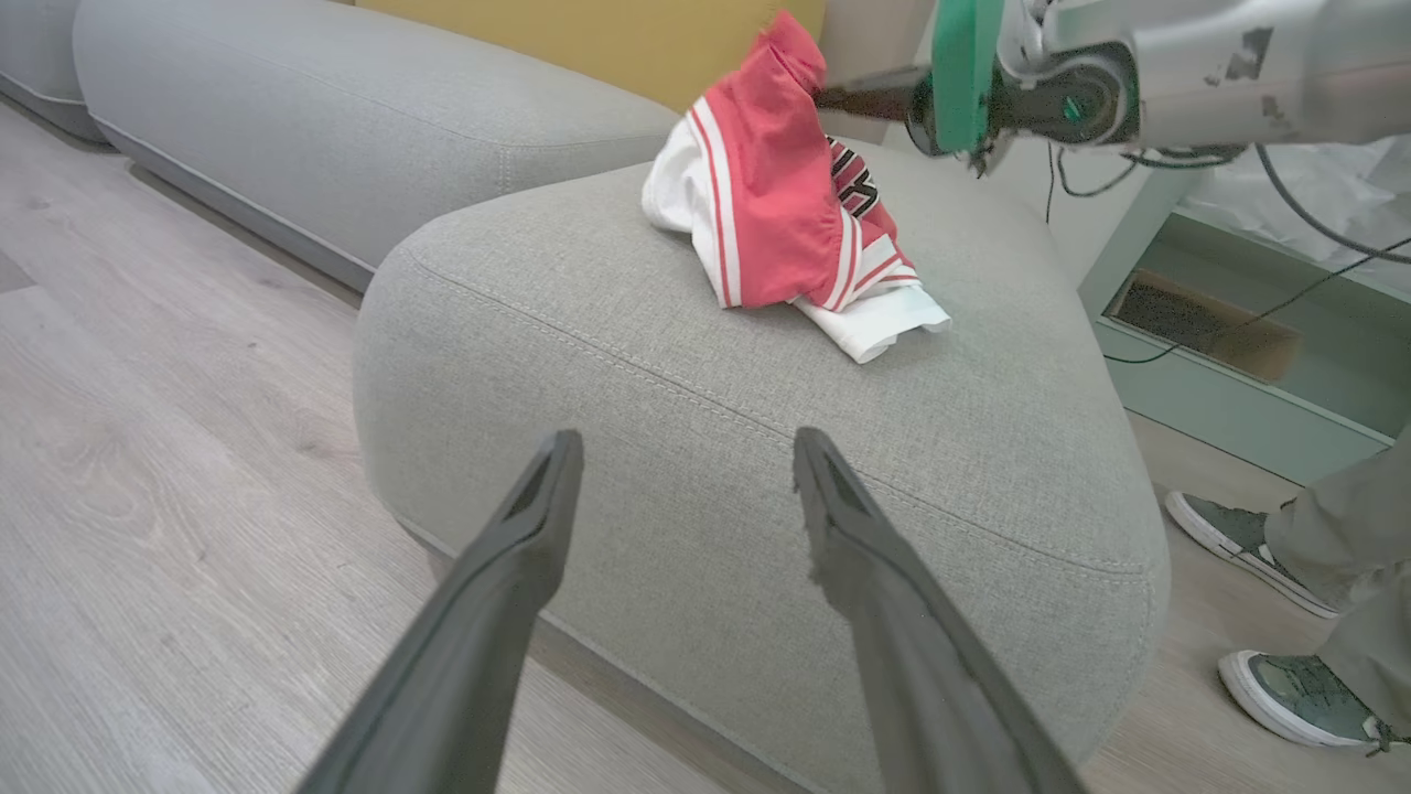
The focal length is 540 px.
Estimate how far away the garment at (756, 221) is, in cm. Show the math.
Actual size: about 12.4 cm
Opposite edges: (697, 250), (865, 168)
Size in pixels = sqrt((865 - 697)^2 + (250 - 168)^2) = 187 px
Depth = focal length * actual size / size in pixels = 540 * 12.4 / 187 = 35.8 cm
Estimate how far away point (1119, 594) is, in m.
0.262
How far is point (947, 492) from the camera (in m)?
0.273
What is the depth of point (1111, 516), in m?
0.276
